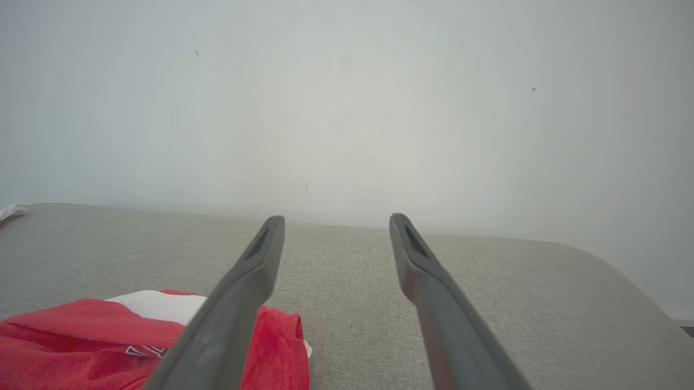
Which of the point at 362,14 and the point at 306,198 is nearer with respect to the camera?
the point at 362,14

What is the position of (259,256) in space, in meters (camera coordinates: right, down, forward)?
(-0.029, 0.013, 0.086)

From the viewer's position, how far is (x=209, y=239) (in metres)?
0.37

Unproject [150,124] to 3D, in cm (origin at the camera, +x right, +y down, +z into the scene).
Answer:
(-41.3, -19.0, 54.2)

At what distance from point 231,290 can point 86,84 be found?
0.74m

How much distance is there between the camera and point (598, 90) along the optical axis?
1.373ft

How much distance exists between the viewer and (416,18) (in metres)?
0.41

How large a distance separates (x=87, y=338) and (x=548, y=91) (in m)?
0.64

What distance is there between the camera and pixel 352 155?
20.60 inches

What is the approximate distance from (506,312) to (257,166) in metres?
0.50

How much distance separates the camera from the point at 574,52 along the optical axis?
401mm

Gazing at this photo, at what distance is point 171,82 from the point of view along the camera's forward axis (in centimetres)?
49.9

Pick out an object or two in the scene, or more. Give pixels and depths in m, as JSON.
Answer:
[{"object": "garment", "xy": [81, 336], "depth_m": 0.170}]

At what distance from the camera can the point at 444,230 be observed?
1.866 ft

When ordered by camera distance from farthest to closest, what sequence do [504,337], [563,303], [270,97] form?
[270,97] → [563,303] → [504,337]

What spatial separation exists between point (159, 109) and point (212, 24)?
20.3cm

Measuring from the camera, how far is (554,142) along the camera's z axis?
0.47 m

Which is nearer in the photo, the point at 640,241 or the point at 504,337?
the point at 504,337
